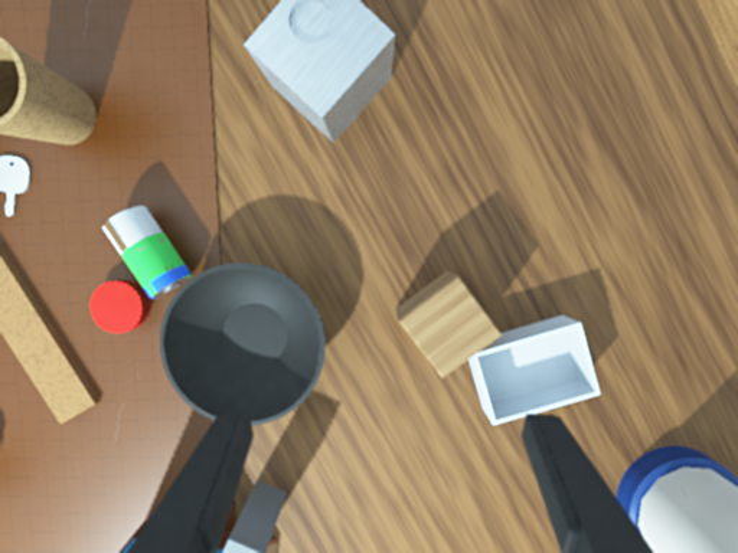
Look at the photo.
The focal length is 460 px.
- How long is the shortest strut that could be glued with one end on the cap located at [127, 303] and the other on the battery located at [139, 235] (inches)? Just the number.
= 0.4
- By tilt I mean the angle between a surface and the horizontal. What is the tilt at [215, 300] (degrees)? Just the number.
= 37
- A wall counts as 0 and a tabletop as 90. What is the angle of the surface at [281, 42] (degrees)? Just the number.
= 90
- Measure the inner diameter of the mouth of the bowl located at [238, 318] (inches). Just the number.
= 4.4
